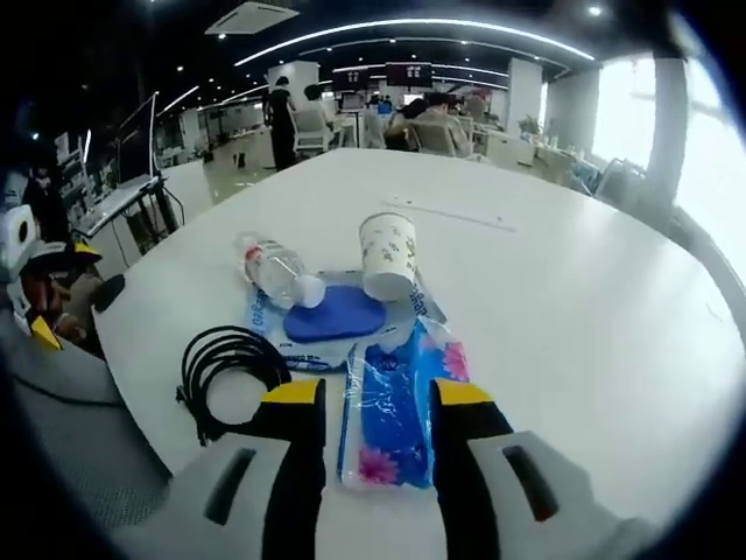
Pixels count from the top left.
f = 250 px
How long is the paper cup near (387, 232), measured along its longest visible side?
101 millimetres
